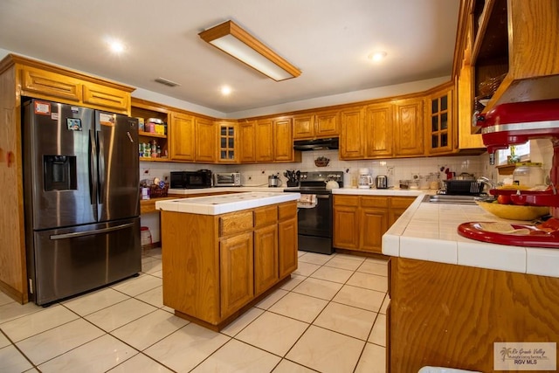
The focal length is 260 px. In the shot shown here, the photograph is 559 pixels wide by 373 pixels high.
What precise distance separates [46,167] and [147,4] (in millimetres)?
1610

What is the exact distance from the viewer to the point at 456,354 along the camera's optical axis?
79 centimetres

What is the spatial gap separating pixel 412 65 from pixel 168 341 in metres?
3.67

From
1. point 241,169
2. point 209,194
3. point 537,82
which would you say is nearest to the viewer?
point 537,82

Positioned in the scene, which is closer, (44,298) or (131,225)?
(44,298)

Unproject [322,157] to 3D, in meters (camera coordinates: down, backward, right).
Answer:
(-0.48, -4.43, 0.72)

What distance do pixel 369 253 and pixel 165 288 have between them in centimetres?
258

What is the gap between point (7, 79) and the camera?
92.2 inches

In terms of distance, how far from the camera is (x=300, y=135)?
4.28 metres

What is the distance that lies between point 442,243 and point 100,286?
3046mm

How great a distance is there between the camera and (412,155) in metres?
3.49

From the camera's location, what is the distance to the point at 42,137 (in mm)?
2256

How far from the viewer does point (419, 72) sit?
3.38 m

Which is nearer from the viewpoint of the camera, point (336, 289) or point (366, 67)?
point (336, 289)

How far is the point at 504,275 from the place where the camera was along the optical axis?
73 centimetres

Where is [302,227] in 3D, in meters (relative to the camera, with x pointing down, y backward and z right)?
(0.60, -3.86, 0.34)

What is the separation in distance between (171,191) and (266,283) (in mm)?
2486

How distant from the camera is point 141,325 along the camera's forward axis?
6.47 feet

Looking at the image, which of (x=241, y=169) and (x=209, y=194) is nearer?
(x=209, y=194)

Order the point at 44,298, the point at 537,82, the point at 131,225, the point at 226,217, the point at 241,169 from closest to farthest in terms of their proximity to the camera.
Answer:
1. the point at 537,82
2. the point at 226,217
3. the point at 44,298
4. the point at 131,225
5. the point at 241,169

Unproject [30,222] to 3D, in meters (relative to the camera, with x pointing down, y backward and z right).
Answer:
(0.31, -2.25, -2.13)

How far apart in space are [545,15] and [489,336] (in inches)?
33.6

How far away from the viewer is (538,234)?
0.76 m
